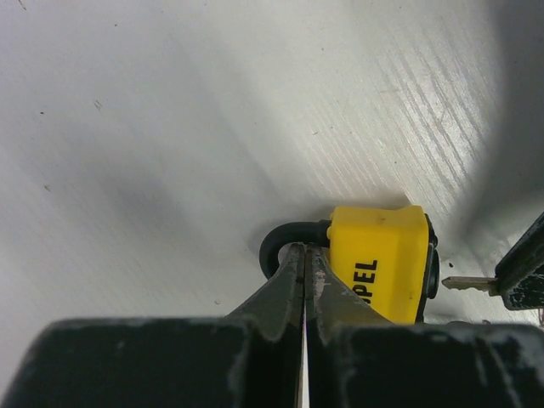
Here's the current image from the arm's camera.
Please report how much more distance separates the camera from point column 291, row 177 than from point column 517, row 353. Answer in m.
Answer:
0.119 metres
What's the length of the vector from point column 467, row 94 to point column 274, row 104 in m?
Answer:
0.073 metres
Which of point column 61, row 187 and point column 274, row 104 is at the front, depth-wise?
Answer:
point column 274, row 104
